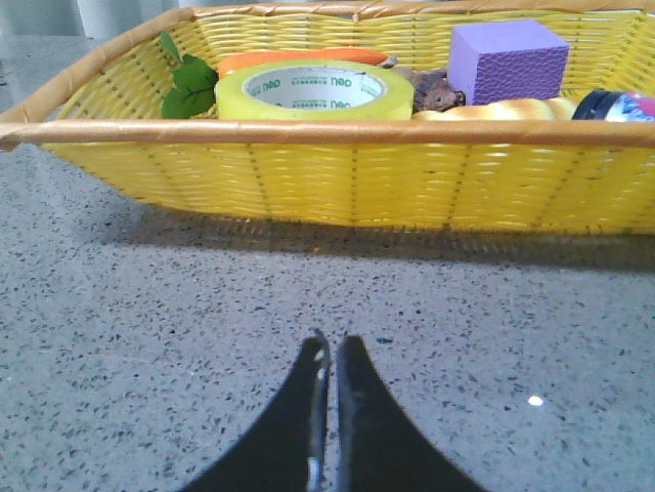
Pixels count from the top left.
Shift needed to aim at the yellow tape roll seen at 313,92, excluding any forward motion?
A) left 0.009 m, down 0.044 m
B) left 0.009 m, up 0.044 m
Answer: B
Is the purple block seen at 507,60 located on the left relative to the gripper in this image?
A) Yes
B) No
Answer: B
how far till the fingertips are even with the yellow tape roll seen at 313,92
A) 0.232 m
B) 0.114 m
C) 0.475 m
Answer: A
Distance and direction, both horizontal and vertical, from the gripper's aim to the yellow wicker basket seen at 339,175? Use metres.
Answer: Right 0.004 m, up 0.018 m
in my own camera frame should I move up or down so I'm pointing straight at the purple block seen at 507,60
A) up
B) down
Answer: A
